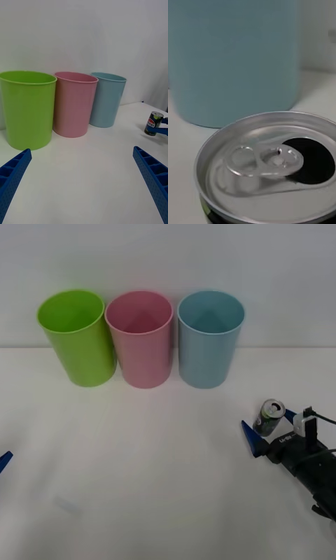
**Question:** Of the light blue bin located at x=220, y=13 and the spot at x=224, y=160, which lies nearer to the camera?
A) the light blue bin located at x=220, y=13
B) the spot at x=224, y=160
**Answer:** B)

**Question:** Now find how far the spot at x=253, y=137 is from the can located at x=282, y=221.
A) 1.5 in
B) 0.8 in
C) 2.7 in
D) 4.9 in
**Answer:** A)

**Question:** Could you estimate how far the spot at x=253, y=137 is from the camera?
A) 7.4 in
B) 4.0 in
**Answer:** B)

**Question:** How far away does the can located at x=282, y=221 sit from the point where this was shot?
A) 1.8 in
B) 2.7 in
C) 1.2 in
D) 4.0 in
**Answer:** B)

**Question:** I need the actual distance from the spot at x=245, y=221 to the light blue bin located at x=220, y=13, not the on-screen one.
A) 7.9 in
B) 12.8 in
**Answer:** A)

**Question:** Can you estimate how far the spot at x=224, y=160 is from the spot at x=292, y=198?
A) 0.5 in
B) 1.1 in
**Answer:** B)

